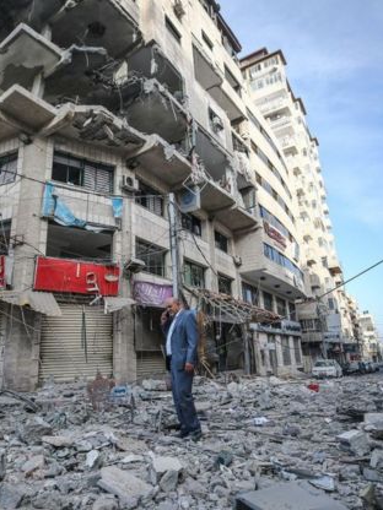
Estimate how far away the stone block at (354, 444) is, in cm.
375.4
